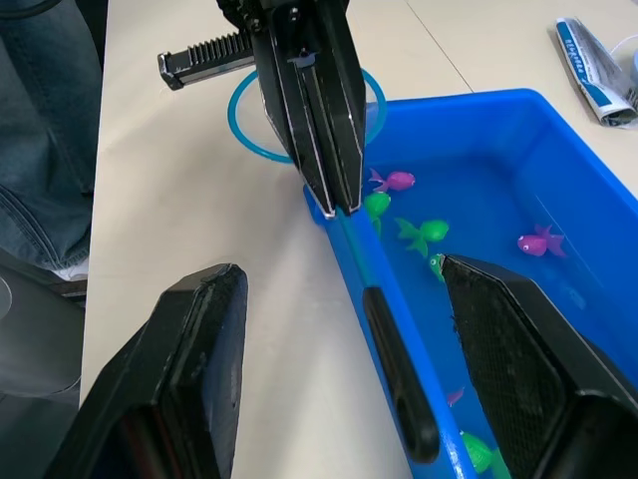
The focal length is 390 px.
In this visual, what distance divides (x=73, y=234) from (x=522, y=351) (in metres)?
0.93

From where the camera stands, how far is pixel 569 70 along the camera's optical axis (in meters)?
0.49

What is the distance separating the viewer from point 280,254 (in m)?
0.29

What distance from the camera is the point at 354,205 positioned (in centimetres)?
12.8

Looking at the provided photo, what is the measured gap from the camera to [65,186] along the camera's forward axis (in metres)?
0.77

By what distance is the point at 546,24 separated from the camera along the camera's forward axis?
0.55 m

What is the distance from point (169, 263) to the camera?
278 millimetres

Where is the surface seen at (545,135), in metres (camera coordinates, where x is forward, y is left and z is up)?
(0.306, -0.180, 0.081)

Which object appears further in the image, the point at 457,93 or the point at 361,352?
the point at 457,93

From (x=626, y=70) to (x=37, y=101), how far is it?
902mm

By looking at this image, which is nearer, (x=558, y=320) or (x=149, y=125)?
(x=558, y=320)

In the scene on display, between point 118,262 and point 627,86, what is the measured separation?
57.3 centimetres

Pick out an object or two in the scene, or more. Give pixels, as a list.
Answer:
- net (402,374)

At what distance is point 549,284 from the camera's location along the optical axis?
28.9 cm

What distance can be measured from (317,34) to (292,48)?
0.01 metres

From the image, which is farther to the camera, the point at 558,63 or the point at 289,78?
the point at 558,63

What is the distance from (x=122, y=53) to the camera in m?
0.41

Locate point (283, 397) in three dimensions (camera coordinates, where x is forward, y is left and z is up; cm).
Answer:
(23.7, 2.1, -9.8)
